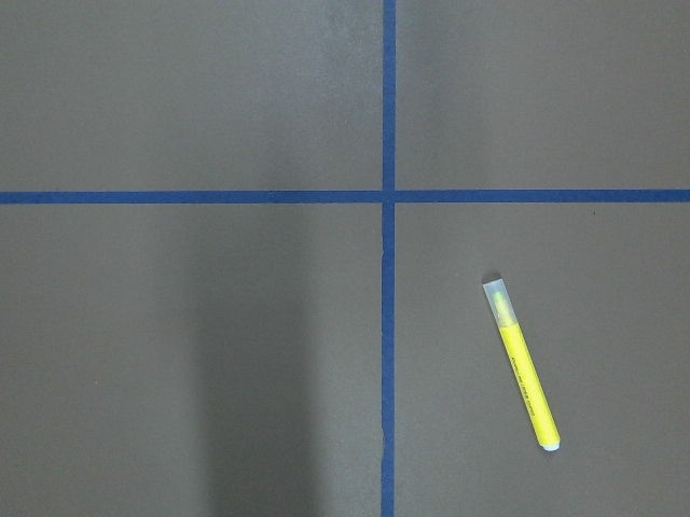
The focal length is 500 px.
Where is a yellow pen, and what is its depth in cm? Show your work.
Pixel: (520, 363)
Edges: (492, 279), (552, 450)
Apparent size = sqrt((552 - 492)**2 + (450 - 279)**2) = 181 px
Actual size ~ 13.5 cm
Depth = focal length * actual size / apparent size = 500 * 13.5 / 181 = 37.3 cm
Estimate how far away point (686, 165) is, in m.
0.386
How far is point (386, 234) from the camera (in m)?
0.393
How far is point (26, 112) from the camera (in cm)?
40.7
